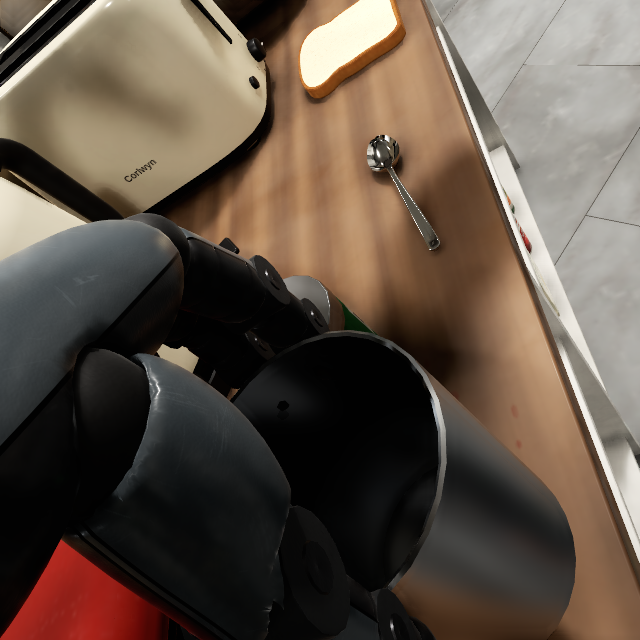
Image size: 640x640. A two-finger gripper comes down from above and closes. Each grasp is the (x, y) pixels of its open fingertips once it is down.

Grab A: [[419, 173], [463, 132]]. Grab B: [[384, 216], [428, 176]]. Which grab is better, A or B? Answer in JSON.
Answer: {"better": "B", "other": "misses"}

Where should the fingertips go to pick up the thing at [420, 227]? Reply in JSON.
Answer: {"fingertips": [[392, 207], [424, 186]]}

